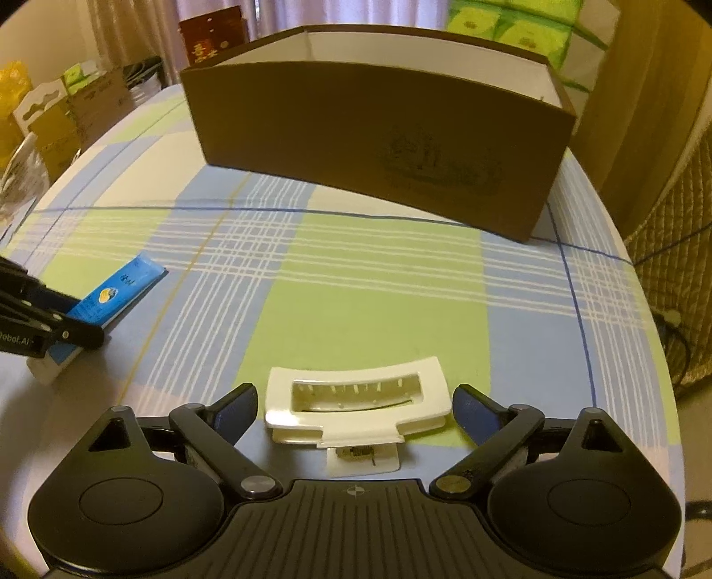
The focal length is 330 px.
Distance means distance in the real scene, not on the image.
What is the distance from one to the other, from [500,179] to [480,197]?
24 millimetres

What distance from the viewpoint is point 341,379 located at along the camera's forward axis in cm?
13.9

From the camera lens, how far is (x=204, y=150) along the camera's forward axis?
1.012 ft

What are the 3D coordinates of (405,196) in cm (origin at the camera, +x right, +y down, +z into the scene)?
(4.1, -9.2, 26.2)

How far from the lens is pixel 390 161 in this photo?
240mm

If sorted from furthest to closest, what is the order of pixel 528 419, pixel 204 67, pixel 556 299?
pixel 204 67
pixel 556 299
pixel 528 419

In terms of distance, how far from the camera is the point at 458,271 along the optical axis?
22.9cm

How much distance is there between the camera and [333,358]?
0.632ft

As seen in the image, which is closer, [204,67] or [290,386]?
[290,386]

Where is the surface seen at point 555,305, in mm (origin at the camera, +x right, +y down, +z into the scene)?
(145, -2, 210)

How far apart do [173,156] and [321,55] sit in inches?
10.22

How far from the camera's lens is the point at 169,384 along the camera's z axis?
0.18m

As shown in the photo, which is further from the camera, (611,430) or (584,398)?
(584,398)

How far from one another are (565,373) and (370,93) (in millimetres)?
228

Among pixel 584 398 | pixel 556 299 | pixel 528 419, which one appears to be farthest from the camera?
pixel 556 299

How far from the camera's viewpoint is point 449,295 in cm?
21.8

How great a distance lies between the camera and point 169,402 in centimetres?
17.4

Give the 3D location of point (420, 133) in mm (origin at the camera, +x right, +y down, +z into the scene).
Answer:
(46, -123, 209)

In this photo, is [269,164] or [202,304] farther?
[269,164]

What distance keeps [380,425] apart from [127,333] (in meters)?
0.20

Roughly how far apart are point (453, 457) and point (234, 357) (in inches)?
5.43

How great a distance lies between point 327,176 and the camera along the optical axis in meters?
0.28

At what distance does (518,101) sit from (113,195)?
1.415 feet
